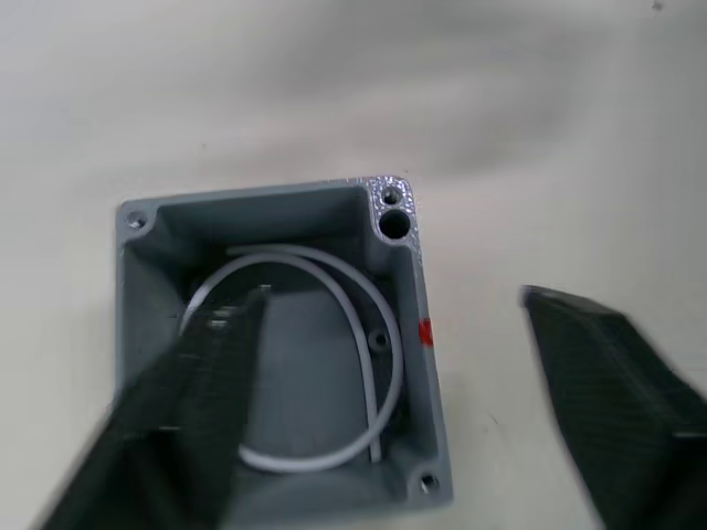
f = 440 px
**Question:** distance camera the spot at pixel <248, 310>
Give it in cm. Roughly is fine.
**Answer:** Looking through the camera, the spot at pixel <248, 310> is about 9 cm away.

**Question:** Determine the distance from the spot at pixel <369, 348> to the spot at pixel <248, 310>. Give it in cm. Roughly is fine.
**Answer:** The segment joining the spot at pixel <369, 348> and the spot at pixel <248, 310> has a length of 6 cm.

**Question:** Farther one, the spot at pixel <305, 474> or the spot at pixel <327, 97>?
**Answer:** Depth comparison of the spot at pixel <305, 474> and the spot at pixel <327, 97>: the farther is the spot at pixel <327, 97>.

**Question:** From the viewpoint of this shot, is the spot at pixel <261, 468> under 9 cm away?
**Answer:** Nope.

**Question:** The spot at pixel <369, 348> or the spot at pixel <231, 467>, farther from camera?
**Answer:** As for the spot at pixel <369, 348> and the spot at pixel <231, 467>, the farther away is the spot at pixel <369, 348>.

**Question:** i need the depth for the spot at pixel <294, 286>
Give it in cm. Roughly is fine.
**Answer:** The distance from the camera to the spot at pixel <294, 286> is 14 cm.

